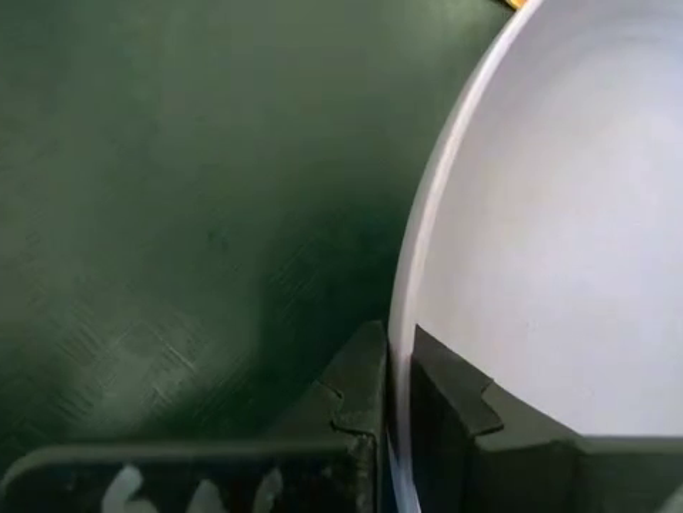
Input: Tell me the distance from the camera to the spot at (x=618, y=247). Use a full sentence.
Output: Measured from the camera, the spot at (x=618, y=247) is 5.7 inches away.
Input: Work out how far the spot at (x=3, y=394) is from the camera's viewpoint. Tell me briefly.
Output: The spot at (x=3, y=394) is at a depth of 4.5 inches.
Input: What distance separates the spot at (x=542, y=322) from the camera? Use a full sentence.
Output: The range from the camera to the spot at (x=542, y=322) is 5.3 inches.
